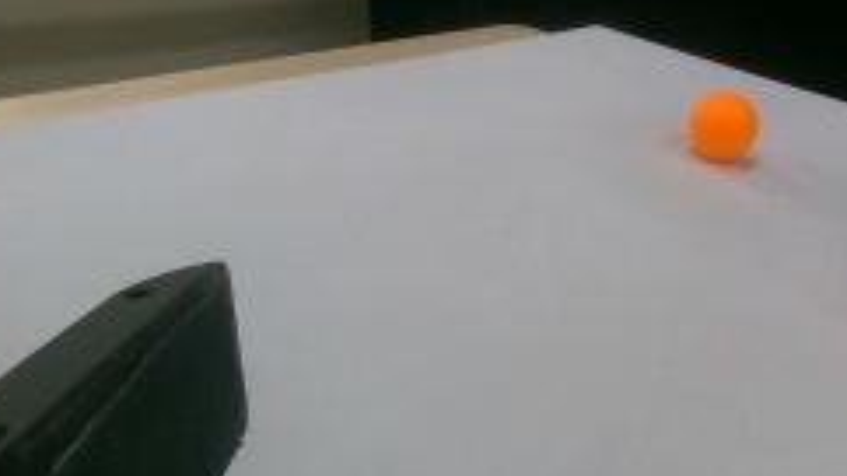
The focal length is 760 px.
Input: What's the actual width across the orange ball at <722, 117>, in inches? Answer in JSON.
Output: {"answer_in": 1.5}
